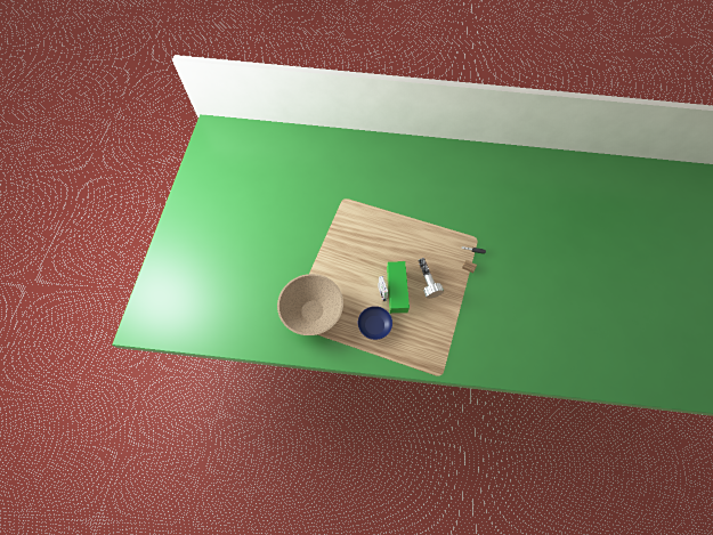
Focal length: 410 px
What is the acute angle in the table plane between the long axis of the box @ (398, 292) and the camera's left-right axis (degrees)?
88
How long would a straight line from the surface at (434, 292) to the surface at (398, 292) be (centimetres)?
8.8
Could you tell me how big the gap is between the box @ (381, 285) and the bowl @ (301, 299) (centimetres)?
10.0
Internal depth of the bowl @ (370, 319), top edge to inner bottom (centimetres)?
2.0
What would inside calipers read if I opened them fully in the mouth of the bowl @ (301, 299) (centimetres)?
15.1
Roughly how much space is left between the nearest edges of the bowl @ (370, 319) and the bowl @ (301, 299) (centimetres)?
4.9
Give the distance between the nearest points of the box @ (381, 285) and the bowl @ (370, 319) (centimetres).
2.4
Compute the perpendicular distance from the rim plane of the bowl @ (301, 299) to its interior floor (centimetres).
5.0
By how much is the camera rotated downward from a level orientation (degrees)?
64
